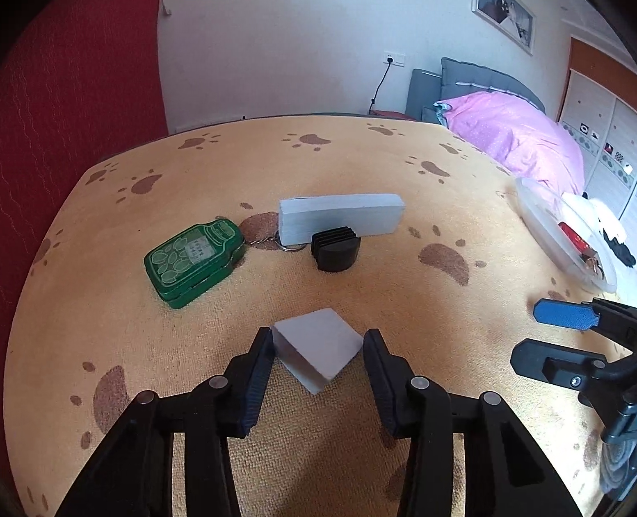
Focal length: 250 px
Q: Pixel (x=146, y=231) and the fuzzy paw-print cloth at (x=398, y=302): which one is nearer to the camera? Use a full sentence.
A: Comparing how far pixel (x=146, y=231) and the fuzzy paw-print cloth at (x=398, y=302) are from the camera, the nearer is the fuzzy paw-print cloth at (x=398, y=302).
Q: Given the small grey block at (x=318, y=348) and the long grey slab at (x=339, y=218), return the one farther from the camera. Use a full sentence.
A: In terms of distance to the camera, between the small grey block at (x=318, y=348) and the long grey slab at (x=339, y=218) the larger belongs to the long grey slab.
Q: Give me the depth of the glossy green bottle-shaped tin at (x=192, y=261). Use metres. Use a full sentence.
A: The glossy green bottle-shaped tin at (x=192, y=261) has a depth from the camera of 0.135 metres.
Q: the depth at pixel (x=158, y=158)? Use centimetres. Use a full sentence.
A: Pixel (x=158, y=158) appears at a camera distance of 27.5 centimetres.
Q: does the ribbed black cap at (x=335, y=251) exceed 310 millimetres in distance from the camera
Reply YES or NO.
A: NO
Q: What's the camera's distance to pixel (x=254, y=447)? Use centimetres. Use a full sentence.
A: The distance from the camera to pixel (x=254, y=447) is 8.7 centimetres.
